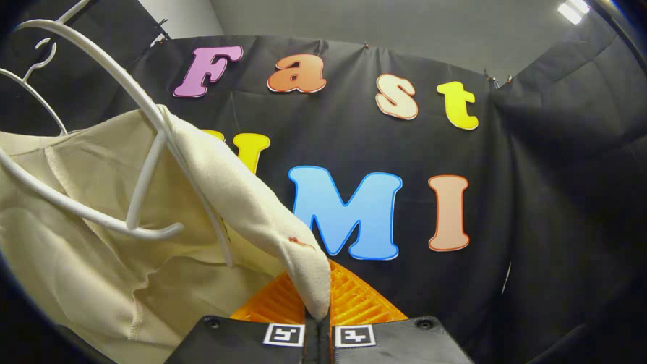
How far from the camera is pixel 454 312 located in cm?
56.2

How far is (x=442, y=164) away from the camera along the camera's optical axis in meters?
0.71

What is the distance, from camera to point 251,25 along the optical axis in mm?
2111

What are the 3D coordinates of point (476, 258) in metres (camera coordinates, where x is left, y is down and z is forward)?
(-0.511, 0.308, 0.619)

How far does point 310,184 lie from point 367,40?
7.945 ft

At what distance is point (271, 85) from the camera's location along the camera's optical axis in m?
0.79

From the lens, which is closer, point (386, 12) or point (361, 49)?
point (361, 49)

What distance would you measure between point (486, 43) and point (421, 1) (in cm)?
93.2

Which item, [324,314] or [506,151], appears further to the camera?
[506,151]

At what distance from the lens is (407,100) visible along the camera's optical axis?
78.6cm

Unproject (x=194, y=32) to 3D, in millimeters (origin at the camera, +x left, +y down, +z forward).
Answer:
(1476, -1870, 1786)

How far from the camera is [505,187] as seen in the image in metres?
0.65

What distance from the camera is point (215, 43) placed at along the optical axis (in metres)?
0.84

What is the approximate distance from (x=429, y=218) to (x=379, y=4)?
233.9 cm

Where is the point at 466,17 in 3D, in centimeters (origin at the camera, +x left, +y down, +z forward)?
(-149.5, -183.9, 142.0)

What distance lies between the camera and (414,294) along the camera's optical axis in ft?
1.92

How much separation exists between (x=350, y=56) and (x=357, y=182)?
0.63 meters

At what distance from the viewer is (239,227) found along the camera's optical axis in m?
0.10

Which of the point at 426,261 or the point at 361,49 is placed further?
the point at 361,49

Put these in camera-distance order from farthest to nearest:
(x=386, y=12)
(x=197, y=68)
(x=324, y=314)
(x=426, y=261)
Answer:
(x=386, y=12), (x=197, y=68), (x=426, y=261), (x=324, y=314)

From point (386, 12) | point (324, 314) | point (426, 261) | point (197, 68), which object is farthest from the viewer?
point (386, 12)

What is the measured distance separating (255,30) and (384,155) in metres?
2.71

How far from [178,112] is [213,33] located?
2.37m
